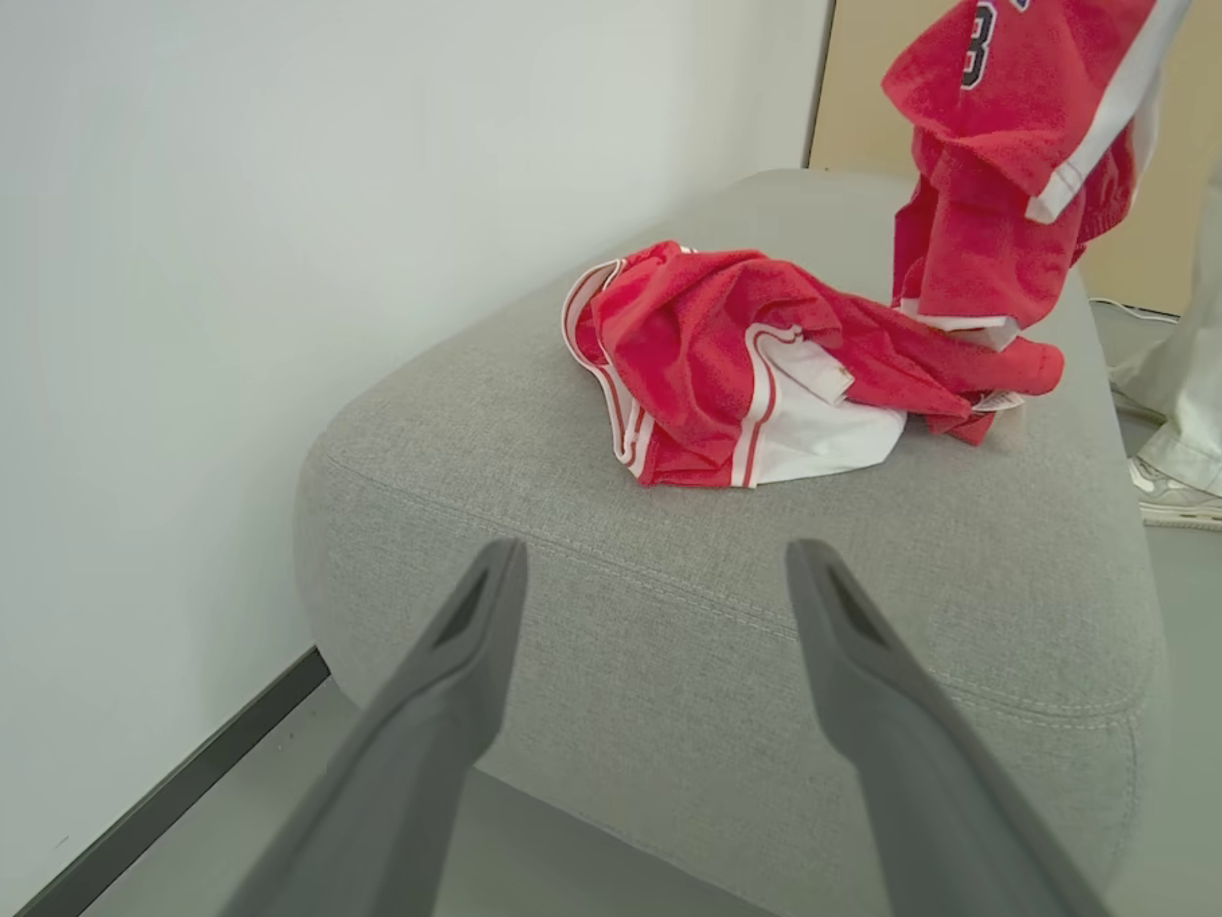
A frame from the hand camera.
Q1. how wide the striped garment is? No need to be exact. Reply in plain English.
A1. Roughly 113 millimetres.

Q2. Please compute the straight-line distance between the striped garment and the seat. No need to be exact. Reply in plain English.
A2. The distance is about 149 millimetres.

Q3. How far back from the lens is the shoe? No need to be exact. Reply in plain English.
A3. The depth is 975 millimetres.

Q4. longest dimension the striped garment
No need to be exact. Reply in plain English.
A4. I'd put the striped garment at 310 millimetres.

